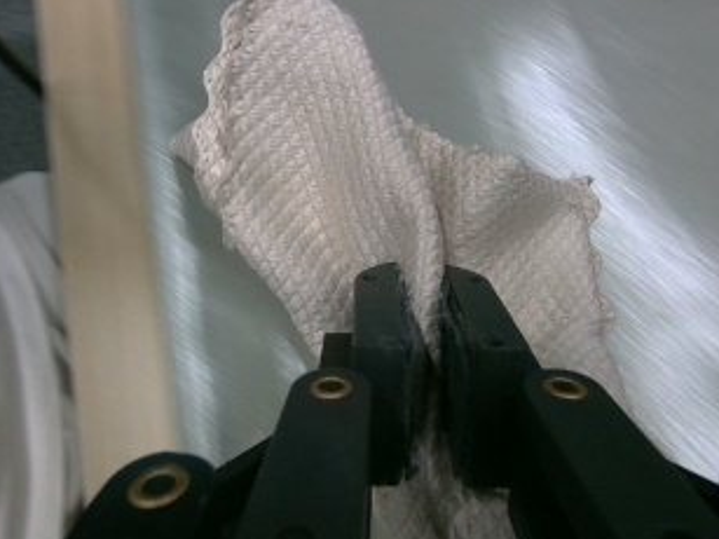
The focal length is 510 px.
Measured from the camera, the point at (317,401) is 7.5 centimetres away.
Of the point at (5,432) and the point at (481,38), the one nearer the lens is the point at (5,432).
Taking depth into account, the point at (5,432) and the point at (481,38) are 41.3 centimetres apart.
